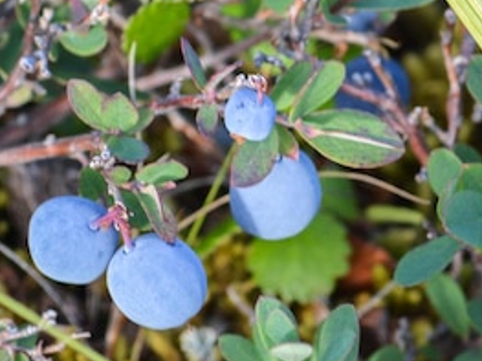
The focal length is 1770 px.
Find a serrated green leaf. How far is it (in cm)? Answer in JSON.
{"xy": [301, 261], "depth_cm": 17.9}
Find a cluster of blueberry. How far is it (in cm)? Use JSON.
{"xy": [125, 266], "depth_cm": 14.3}
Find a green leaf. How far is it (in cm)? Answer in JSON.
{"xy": [350, 138], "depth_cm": 15.1}
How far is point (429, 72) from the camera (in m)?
0.206
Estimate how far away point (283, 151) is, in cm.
15.0
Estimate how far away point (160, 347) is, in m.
0.178
